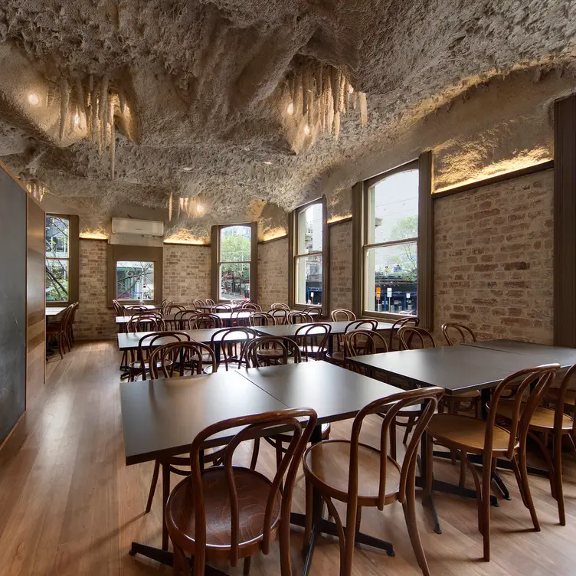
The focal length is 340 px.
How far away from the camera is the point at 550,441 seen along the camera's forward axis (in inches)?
110

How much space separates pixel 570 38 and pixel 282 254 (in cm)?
588

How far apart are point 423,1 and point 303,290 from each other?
5625mm

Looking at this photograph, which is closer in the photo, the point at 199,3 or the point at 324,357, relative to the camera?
the point at 199,3

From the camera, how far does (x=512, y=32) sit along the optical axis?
2799mm

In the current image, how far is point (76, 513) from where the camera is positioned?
76.6 inches

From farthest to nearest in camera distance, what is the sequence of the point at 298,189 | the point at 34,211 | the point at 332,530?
the point at 298,189 > the point at 34,211 > the point at 332,530

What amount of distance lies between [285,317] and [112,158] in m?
3.36

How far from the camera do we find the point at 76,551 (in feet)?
5.49

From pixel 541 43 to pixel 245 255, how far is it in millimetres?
7079

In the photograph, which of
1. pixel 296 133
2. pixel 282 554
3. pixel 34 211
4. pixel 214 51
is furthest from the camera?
pixel 296 133

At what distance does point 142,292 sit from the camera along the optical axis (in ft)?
28.5

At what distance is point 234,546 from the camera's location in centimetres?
108

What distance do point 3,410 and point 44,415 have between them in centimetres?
74

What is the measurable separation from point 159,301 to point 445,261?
272 inches

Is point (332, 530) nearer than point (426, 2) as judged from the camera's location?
Yes

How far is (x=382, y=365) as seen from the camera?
2355 mm

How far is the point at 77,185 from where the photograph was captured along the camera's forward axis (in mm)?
7094

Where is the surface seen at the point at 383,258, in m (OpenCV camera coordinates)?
(1.51, -0.47, 5.46)

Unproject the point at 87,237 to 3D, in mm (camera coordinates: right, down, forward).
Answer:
(-4653, -1166, 7988)

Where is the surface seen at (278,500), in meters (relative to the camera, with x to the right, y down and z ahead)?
(-0.04, 0.85, 1.38)

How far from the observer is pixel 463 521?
1921 millimetres
